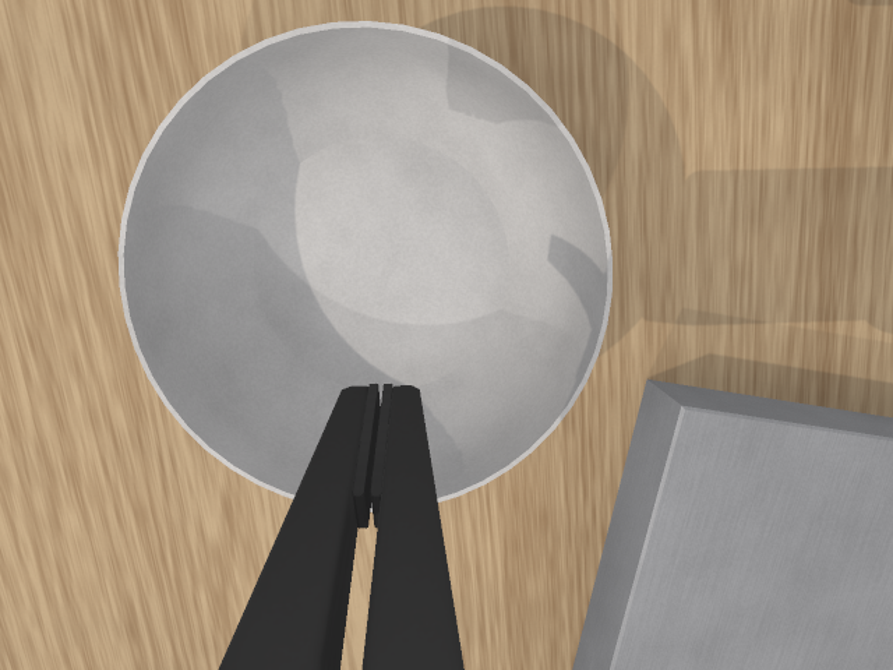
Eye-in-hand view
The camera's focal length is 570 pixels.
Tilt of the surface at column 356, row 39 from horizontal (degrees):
87
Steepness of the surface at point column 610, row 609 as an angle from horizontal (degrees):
90
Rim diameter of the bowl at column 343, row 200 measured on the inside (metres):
0.104
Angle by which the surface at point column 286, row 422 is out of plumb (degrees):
26
